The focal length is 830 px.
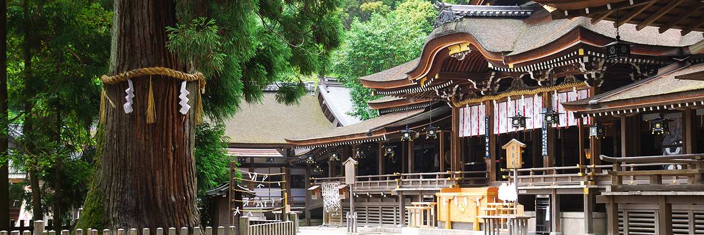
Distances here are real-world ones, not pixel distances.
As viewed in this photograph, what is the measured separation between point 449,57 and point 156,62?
14272mm

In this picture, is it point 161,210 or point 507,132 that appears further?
point 507,132

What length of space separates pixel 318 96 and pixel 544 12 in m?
18.1

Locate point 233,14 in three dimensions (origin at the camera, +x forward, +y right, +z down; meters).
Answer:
(9.79, -1.39, -1.21)

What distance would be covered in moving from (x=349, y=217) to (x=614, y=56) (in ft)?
48.2

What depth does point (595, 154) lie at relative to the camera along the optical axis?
1974 cm

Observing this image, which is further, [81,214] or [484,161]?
[484,161]

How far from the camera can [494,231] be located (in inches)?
684

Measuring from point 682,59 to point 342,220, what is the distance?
15.0 m

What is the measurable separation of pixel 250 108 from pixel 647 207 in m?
22.9

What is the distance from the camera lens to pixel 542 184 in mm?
20828

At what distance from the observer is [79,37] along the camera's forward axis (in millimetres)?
14025

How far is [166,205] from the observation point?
9.71 metres

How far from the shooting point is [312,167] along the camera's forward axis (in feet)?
116

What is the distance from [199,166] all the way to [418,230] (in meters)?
11.5

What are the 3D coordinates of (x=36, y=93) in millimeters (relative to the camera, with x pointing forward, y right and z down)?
(14282, -5412, -417)

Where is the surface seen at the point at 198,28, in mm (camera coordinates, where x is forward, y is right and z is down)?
(9373, -1732, -1001)

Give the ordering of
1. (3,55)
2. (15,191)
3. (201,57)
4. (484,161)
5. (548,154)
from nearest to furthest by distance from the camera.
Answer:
(201,57), (3,55), (15,191), (548,154), (484,161)

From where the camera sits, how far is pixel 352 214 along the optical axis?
25.8m

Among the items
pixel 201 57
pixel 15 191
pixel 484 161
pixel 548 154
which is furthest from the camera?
pixel 484 161

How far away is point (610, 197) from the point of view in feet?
33.1

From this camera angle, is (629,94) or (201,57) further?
(629,94)

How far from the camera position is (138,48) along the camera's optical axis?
32.3 feet
